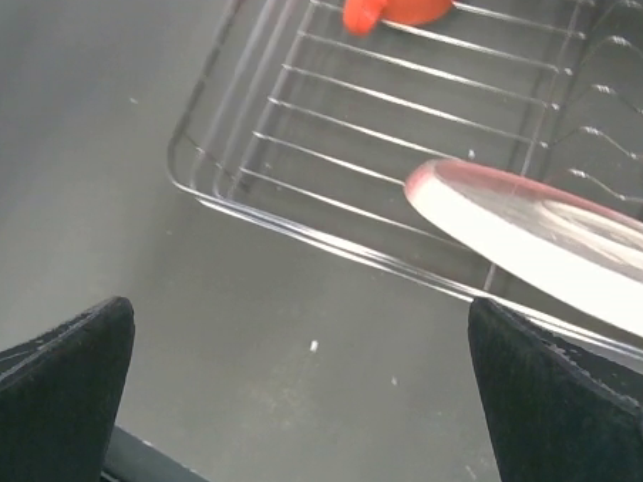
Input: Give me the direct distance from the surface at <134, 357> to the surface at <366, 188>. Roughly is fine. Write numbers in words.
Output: nine inches
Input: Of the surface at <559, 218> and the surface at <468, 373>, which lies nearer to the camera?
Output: the surface at <559, 218>
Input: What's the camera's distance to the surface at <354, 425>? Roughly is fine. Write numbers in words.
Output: fifteen inches
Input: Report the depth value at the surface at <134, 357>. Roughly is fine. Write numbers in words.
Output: sixteen inches
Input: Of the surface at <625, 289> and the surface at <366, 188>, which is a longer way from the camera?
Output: the surface at <366, 188>
